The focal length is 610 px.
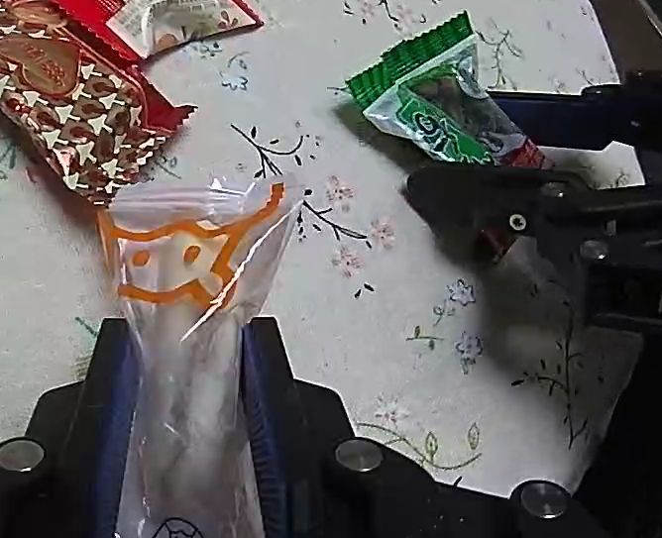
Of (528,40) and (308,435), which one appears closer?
(308,435)

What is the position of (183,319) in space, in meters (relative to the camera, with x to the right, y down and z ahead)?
(-0.030, 0.011, 0.124)

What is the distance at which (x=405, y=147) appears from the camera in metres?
0.204

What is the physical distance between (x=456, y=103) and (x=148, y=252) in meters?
0.117

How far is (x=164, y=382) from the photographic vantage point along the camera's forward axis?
12.1cm

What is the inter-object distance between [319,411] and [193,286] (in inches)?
1.71

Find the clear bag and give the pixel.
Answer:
[182, 342]

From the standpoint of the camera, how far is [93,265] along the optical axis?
0.138 meters

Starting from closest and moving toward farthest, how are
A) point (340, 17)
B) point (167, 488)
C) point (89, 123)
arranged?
point (167, 488)
point (89, 123)
point (340, 17)

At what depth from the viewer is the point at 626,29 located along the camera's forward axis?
175.2 cm

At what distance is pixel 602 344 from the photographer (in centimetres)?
20.7

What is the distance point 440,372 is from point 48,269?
0.108m

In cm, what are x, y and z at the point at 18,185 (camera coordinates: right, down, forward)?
(-7.6, -1.9, 13.4)

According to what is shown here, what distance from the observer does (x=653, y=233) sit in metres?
0.139

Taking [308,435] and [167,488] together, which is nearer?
[308,435]

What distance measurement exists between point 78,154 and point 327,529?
10.1cm

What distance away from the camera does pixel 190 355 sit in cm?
12.3

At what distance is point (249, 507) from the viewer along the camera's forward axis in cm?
12.2
